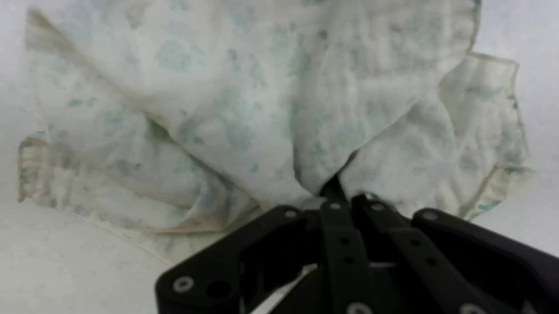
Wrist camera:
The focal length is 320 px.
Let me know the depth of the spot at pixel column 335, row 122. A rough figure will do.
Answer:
5 inches
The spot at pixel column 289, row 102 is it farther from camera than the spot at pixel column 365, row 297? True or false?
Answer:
true
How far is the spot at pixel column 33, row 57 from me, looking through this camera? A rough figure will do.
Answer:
6 inches
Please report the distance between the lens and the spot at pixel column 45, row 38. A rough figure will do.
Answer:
6 inches
